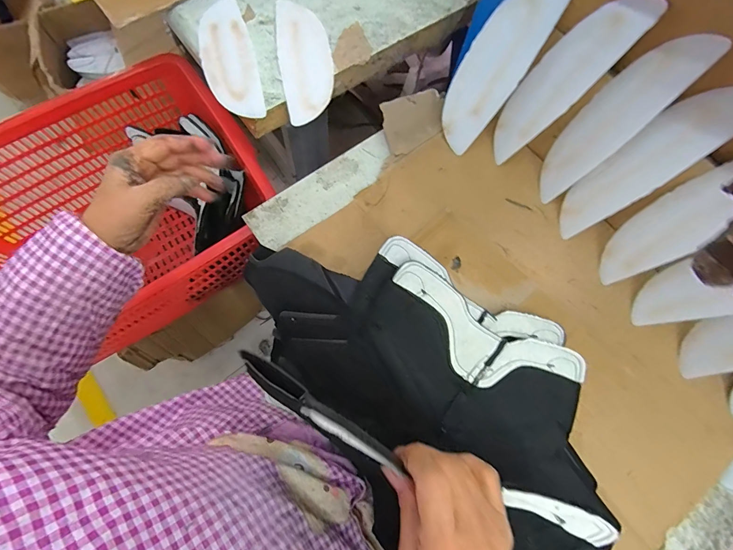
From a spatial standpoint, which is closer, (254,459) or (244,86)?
(254,459)

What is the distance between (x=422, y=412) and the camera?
0.391 metres

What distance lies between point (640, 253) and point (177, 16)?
0.701 meters

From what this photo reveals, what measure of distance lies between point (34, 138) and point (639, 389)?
3.376 ft

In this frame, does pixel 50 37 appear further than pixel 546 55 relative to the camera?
Yes

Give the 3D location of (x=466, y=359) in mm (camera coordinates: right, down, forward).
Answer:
(104, 89, 387)

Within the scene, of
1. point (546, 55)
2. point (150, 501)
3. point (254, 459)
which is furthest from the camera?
point (546, 55)

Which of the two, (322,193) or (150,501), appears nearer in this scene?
(150,501)

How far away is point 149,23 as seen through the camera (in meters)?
0.974

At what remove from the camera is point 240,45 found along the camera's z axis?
19.83 inches

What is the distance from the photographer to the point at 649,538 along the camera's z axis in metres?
0.404

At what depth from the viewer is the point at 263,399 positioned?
0.491 m

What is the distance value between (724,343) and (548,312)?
0.187 metres

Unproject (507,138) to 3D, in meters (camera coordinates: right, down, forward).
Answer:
(0.194, -0.190, 0.512)

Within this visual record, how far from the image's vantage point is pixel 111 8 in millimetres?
523

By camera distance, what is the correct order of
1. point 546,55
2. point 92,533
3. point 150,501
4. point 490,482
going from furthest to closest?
1. point 546,55
2. point 490,482
3. point 150,501
4. point 92,533

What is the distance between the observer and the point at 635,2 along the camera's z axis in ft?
1.236

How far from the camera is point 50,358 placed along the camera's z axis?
0.323m

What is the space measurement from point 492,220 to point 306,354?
305 millimetres

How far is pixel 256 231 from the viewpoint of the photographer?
492 mm

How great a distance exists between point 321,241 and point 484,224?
0.731ft

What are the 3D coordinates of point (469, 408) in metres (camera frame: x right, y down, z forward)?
(0.107, 0.139, 0.384)

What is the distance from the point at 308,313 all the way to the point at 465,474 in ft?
0.812
